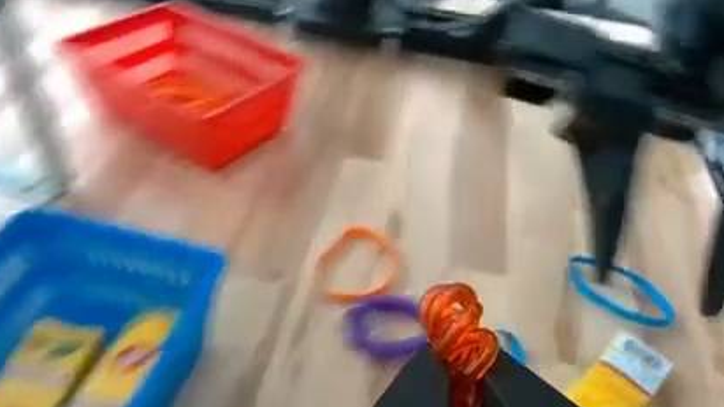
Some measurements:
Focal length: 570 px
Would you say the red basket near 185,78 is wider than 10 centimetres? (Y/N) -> Y
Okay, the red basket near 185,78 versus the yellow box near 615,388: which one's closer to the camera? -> The nearer one is the yellow box.
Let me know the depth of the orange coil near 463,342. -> Roughly 9.6 centimetres.
